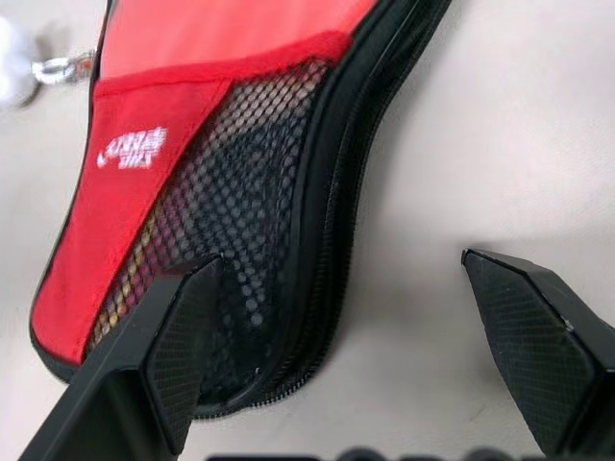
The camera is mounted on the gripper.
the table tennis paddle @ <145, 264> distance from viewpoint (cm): 12
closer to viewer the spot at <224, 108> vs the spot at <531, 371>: spot at <531, 371>
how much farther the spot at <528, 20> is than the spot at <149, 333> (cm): 5
